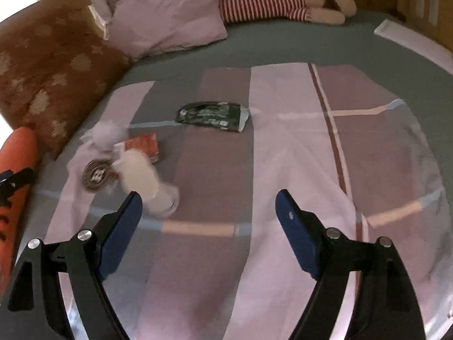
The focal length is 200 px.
1. Which way, closer to the camera or farther from it, must the wrapper be carried to arrive at the cup?
closer
2. In the image, does the wrapper appear up or down from the cup?
up
3. Compared with 80 mm, is the wrapper wider?
Nope.
